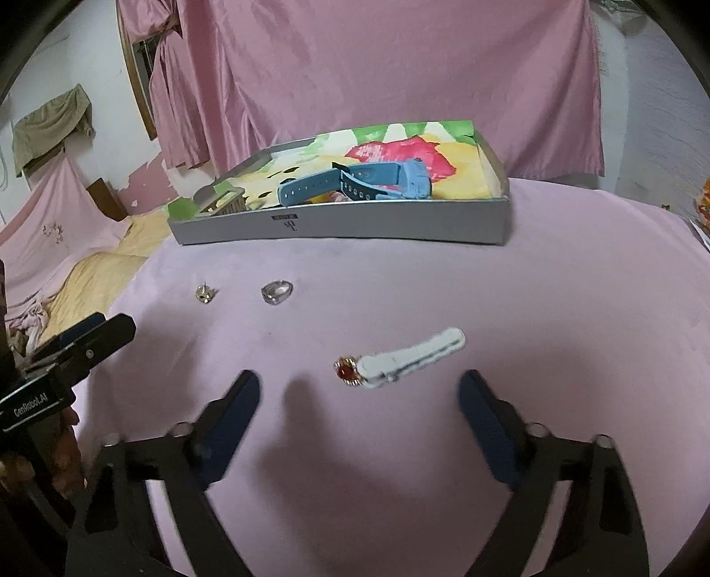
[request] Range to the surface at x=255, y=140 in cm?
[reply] It's about 82.2 centimetres away.
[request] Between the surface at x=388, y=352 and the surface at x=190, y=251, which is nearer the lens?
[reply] It's the surface at x=388, y=352.
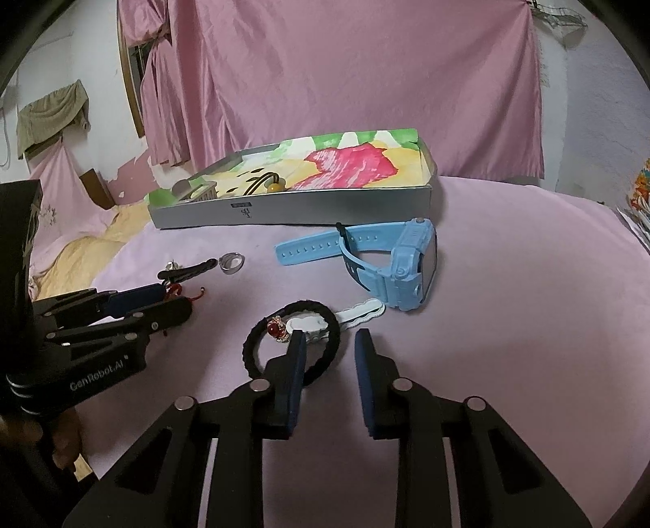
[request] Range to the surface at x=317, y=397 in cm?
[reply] It's about 11.1 centimetres away.
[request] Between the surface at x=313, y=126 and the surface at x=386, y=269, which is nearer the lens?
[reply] It's the surface at x=386, y=269.
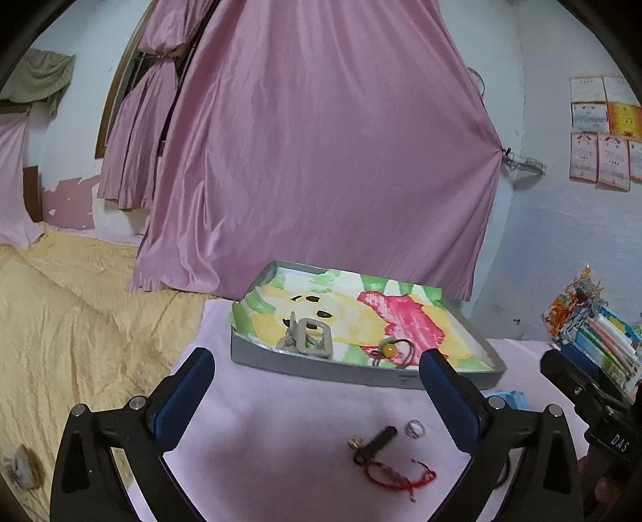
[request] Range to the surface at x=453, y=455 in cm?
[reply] It's about 16.4 centimetres away.
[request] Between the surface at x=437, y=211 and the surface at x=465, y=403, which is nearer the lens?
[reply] It's the surface at x=465, y=403.
